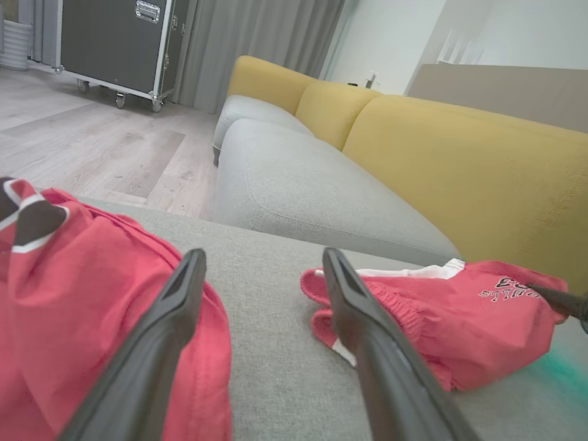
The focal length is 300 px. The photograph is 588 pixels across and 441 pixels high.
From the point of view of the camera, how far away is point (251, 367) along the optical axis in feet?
0.626

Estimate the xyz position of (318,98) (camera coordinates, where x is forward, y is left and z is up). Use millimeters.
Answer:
(2186, -171, 862)

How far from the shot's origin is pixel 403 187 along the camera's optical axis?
1105 millimetres

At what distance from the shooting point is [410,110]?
124.4 cm

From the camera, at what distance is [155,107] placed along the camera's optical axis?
7.785 ft

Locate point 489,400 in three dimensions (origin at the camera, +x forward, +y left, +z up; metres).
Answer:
(0.246, -0.158, -0.146)

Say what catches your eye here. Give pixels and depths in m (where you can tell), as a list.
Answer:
- jersey (23,287)
- yellow backrest (483,166): 0.835 m
- black wheeled case (114,43): 1.982 m
- shorts (451,331): 0.217 m

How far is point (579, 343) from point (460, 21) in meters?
1.840

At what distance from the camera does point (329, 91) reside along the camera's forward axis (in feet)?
6.721

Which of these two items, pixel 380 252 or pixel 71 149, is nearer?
pixel 380 252

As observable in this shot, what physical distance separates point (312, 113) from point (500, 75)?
1.193 meters

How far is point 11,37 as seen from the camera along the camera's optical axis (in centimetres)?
204.2

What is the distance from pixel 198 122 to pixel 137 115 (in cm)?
58.5

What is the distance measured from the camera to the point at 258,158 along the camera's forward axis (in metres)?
0.838

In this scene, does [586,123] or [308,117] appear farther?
[308,117]

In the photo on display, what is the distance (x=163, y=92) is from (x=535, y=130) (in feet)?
8.196

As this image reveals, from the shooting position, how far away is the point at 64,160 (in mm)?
1154

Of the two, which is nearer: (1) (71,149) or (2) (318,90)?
(1) (71,149)
